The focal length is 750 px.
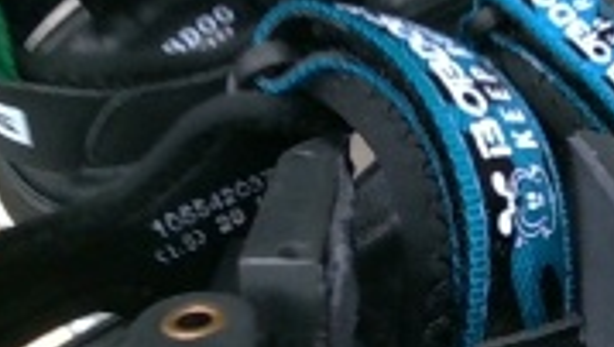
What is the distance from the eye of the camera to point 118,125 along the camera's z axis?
134 millimetres

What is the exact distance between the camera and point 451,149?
107 millimetres

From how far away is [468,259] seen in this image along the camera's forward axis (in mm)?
106

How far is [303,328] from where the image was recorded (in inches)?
2.82

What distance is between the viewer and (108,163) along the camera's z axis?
5.51 inches

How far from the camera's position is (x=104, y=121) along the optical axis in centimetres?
13.2

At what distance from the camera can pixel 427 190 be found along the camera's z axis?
10.7 centimetres

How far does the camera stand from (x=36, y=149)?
0.453ft

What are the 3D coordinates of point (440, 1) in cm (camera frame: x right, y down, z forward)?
(3.2, -4.1, 17.3)

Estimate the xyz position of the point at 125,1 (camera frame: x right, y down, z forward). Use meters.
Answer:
(-0.041, -0.039, 0.175)

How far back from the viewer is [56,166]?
0.142 metres
